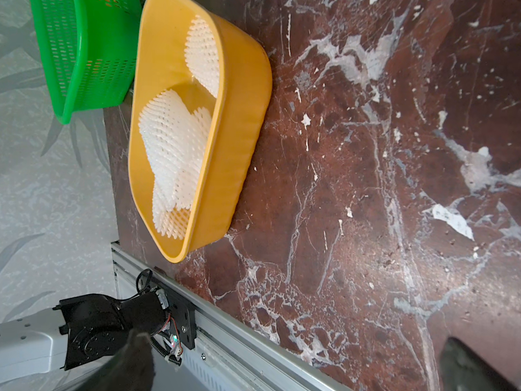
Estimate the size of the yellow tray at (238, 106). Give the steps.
Physical size ≈ 20.7 cm
Edge pixels: (186, 254), (210, 12)
Size in the image = sqrt((210 - 186)^2 + (254 - 12)^2) = 243 px
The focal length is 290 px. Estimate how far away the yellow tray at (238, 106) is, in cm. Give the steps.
Depth = focal length * physical size / size in the image = 290 * 20.7 / 243 = 24.7 cm
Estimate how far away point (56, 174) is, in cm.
63.8
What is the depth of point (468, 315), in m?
0.18
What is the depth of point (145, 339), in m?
0.09
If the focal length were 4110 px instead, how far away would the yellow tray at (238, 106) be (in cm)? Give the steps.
Depth = focal length * physical size / size in the image = 4110 * 20.7 / 243 = 350.1 cm
